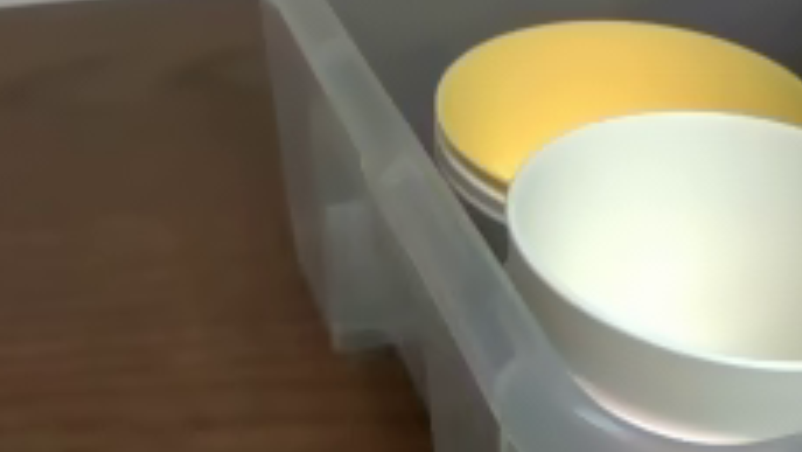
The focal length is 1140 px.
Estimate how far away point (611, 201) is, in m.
0.225
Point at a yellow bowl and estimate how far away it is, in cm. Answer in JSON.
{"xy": [565, 75], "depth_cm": 37.9}
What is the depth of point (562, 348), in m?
0.188
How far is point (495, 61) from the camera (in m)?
0.379
